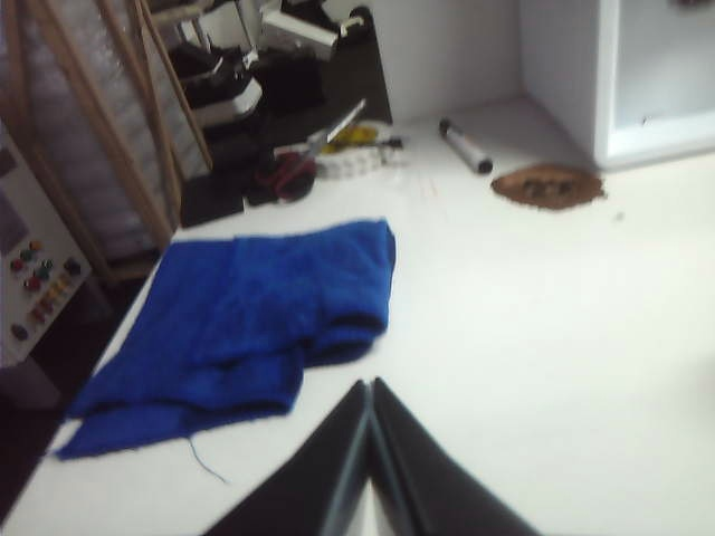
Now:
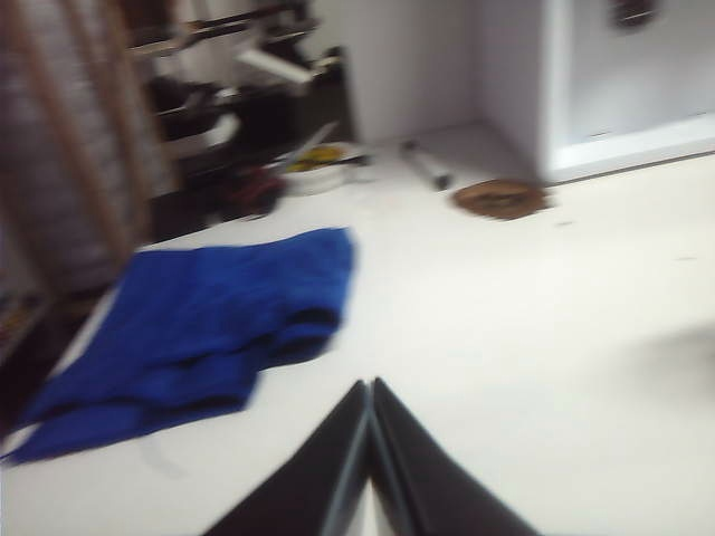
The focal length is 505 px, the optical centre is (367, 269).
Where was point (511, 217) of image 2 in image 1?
[558, 208]
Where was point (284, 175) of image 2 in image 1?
[316, 158]
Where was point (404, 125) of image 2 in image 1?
[441, 102]
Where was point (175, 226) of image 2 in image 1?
[209, 211]
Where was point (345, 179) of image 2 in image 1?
[380, 161]
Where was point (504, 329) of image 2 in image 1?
[554, 336]
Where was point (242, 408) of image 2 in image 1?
[287, 413]
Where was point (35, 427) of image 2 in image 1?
[80, 423]
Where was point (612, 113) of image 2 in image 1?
[670, 93]
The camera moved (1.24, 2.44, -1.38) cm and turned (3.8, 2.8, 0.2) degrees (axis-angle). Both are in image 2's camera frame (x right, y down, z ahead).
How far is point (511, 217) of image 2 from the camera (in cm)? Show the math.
In image 1: (558, 208)
Lens distortion: small
Without the rotation = (558, 208) rotated by (-3.8, -2.8, -0.2) degrees = (529, 242)
Shift in y = 242 - 217 = 25 px
Pixels from centre = 242 - 269 = -27 px
Depth = (focal length * move down - pixels from centre * move ahead) / shift = (505 * 2.44 - (-27) * (-1.38)) / 25 = (1232.2 - 37.26) / 25 = 1194.94 / 25 = 47.8 cm
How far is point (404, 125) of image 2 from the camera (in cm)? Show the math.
In image 1: (441, 102)
Lens distortion: small
Without the rotation = (441, 102) rotated by (-3.8, -2.8, -0.2) degrees = (414, 139)
Shift in y = 139 - 125 = 14 px
Pixels from centre = 139 - 269 = -130 px
Depth = (focal length * move down - pixels from centre * move ahead) / shift = (505 * 2.44 - (-130) * (-1.38)) / 14 = (1232.2 - 179.4) / 14 = 1052.8 / 14 = 75.2 cm
